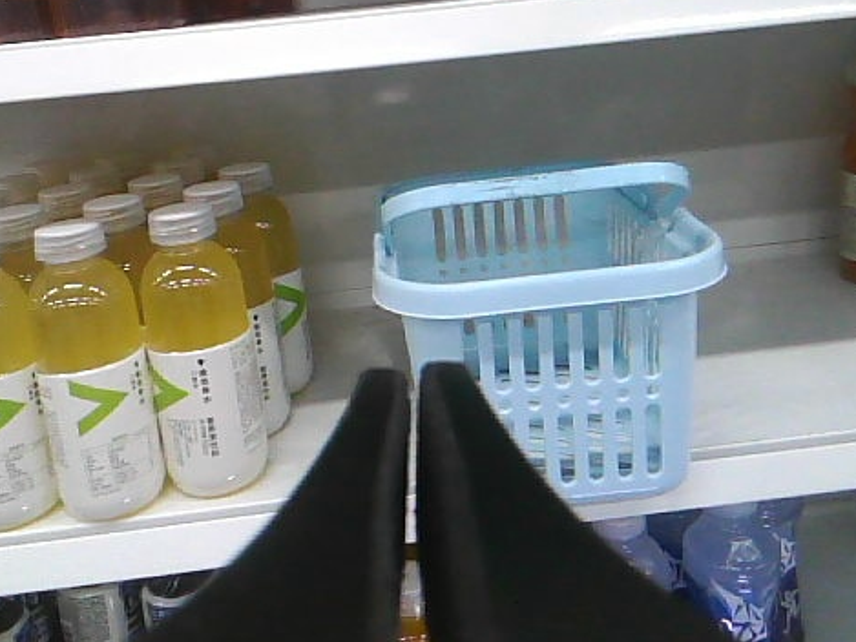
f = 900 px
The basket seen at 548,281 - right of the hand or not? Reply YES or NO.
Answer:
YES
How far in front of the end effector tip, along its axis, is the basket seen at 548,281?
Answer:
approx. 31.9 cm
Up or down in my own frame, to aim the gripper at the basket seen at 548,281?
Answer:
down
